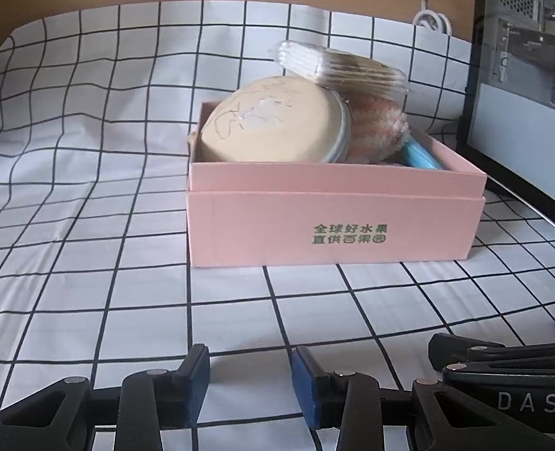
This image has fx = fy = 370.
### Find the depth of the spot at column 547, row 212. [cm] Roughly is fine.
28

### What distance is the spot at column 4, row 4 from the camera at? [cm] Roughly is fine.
31

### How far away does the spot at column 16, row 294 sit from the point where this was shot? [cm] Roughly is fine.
19

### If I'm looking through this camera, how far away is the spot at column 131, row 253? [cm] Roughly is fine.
24

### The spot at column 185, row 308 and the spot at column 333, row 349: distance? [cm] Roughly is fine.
8

